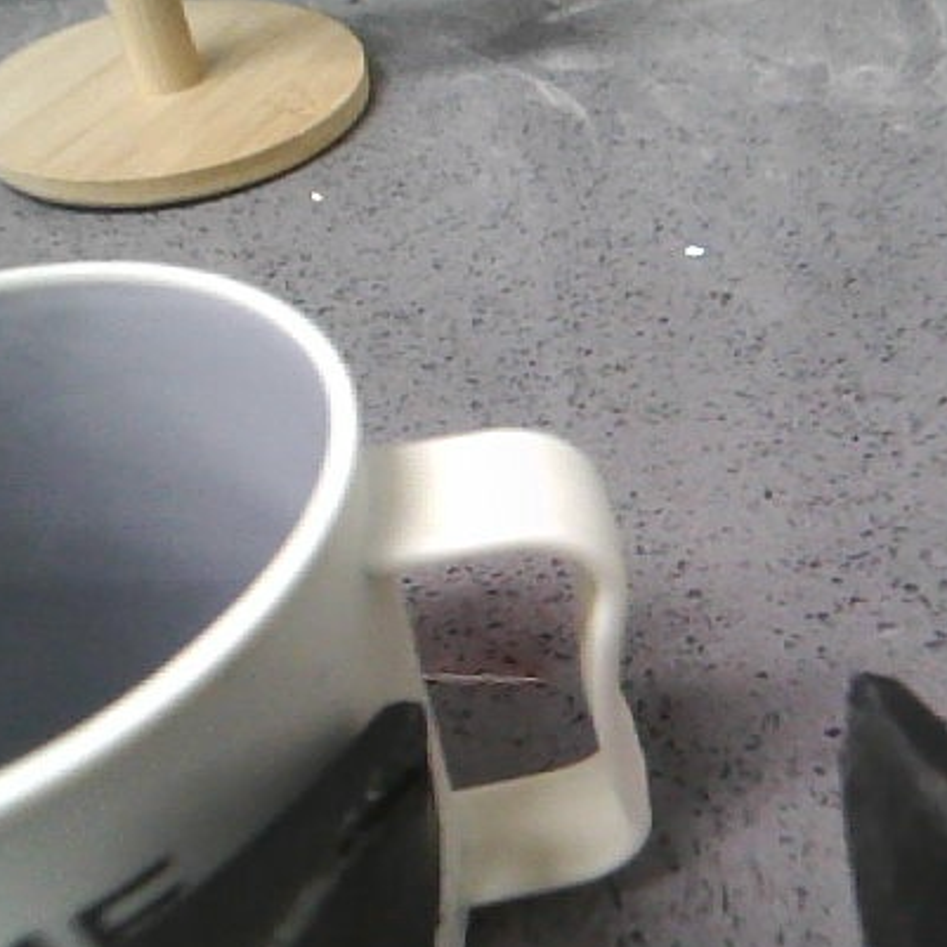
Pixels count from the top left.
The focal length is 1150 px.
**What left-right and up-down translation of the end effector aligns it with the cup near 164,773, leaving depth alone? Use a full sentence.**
To point right at the cup near 164,773, I need to shift 3.6cm to the left and 2.0cm up.

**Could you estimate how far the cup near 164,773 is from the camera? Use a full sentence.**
The camera sees the cup near 164,773 at a depth of 8.5cm.

